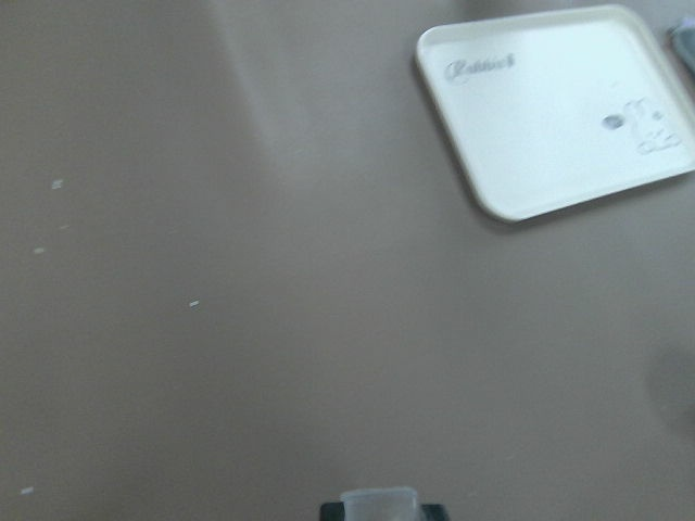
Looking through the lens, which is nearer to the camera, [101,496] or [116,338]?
[101,496]

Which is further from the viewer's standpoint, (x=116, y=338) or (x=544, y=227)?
(x=544, y=227)

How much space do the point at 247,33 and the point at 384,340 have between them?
0.32 metres

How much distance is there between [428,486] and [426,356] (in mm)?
95

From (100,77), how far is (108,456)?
305 mm

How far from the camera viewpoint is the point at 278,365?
1.230 feet

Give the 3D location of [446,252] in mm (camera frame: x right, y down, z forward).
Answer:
(86, -10, 442)

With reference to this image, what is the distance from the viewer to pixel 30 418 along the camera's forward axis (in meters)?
0.33

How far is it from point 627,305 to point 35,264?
495 mm

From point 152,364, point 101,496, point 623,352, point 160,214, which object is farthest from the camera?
point 623,352

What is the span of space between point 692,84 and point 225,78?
546 millimetres

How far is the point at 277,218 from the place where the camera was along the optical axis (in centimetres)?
41.7

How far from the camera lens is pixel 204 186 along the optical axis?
0.41m

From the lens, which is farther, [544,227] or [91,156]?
[544,227]

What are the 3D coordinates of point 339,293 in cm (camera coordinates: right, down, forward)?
(-0.7, 2.4, 40.6)

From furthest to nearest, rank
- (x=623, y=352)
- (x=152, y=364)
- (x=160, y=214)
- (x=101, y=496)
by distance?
1. (x=623, y=352)
2. (x=160, y=214)
3. (x=152, y=364)
4. (x=101, y=496)

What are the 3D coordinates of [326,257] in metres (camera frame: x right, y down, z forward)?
(-0.018, -0.005, 0.415)

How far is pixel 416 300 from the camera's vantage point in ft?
1.38

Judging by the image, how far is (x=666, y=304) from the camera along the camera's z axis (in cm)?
47.6

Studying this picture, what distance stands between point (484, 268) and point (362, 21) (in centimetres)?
28.3

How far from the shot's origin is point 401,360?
397 millimetres

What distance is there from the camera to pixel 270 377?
37.1 centimetres

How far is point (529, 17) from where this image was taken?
1.861 ft
